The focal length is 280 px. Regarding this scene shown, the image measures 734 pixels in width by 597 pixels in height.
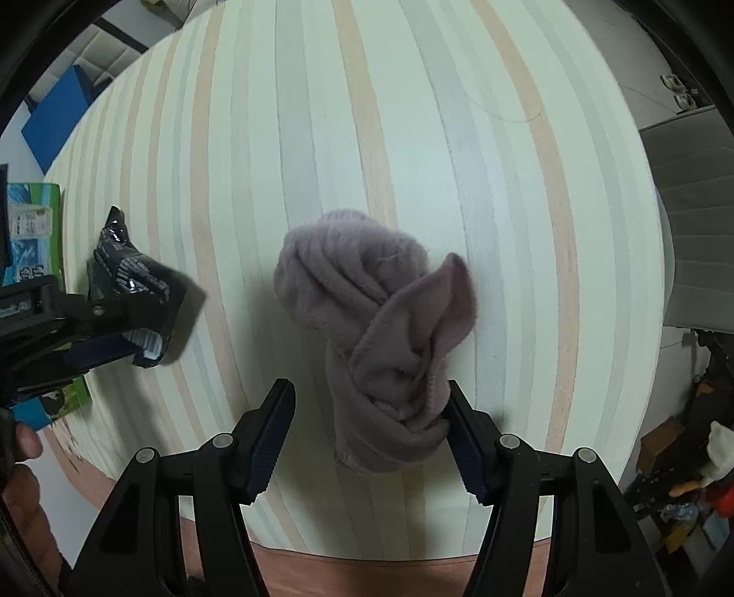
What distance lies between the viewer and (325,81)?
8.2cm

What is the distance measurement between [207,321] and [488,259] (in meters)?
0.11

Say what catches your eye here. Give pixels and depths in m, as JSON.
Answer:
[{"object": "striped cloth", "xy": [413, 115], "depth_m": 0.081}, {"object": "mauve sock", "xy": [381, 331], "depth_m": 0.081}]

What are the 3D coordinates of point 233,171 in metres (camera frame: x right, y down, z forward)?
(-0.051, -0.055, 0.094)

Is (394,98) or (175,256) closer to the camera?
(394,98)

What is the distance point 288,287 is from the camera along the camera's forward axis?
0.293 feet

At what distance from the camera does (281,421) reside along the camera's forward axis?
91mm

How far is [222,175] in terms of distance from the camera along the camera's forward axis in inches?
3.75

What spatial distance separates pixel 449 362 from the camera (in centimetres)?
9.7

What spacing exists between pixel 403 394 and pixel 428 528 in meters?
0.10

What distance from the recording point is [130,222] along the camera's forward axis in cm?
10.8

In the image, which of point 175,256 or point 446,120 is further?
point 175,256

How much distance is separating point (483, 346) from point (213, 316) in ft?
0.35

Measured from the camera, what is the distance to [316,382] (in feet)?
0.35

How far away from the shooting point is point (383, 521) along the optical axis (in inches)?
4.68

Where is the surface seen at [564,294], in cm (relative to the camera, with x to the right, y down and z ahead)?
(7.4, -0.6, 8.4)

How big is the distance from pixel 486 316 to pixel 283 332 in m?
0.07
